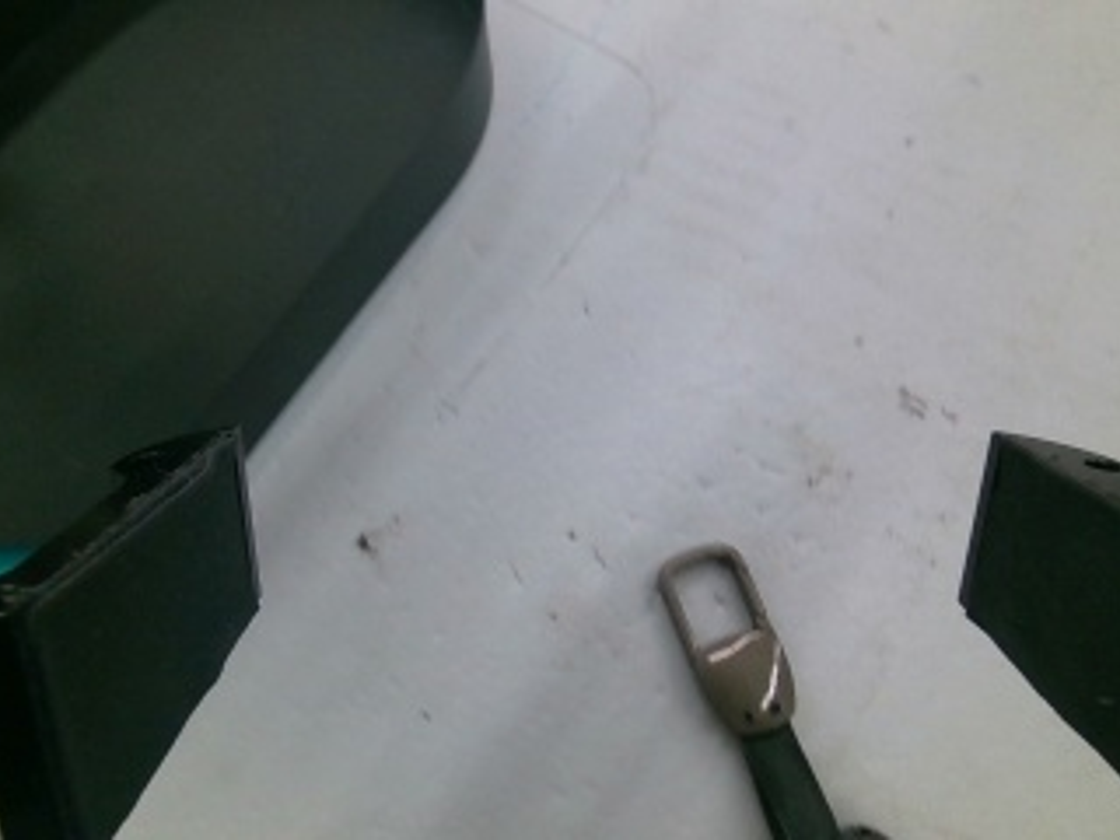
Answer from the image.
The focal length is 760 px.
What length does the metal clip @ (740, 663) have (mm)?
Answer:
~43 mm
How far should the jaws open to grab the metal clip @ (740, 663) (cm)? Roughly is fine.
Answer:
~2 cm
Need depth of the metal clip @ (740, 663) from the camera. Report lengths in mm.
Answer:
~170 mm
